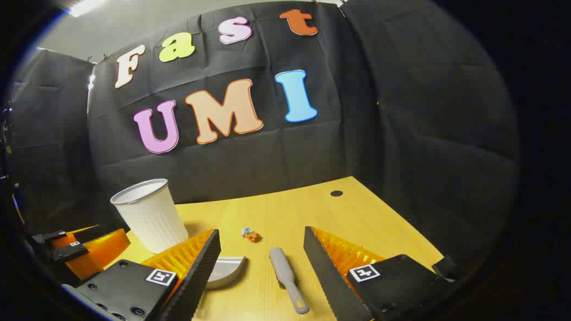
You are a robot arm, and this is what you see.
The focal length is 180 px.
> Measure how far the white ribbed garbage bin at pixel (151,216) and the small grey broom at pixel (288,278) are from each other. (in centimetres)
38.2 centimetres
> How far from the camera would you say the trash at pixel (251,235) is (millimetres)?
472 millimetres
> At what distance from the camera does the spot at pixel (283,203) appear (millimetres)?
709 millimetres
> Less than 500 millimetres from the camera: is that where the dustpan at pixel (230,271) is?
yep
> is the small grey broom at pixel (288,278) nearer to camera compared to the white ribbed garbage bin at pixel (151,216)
yep
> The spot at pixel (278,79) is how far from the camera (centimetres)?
78.4 centimetres
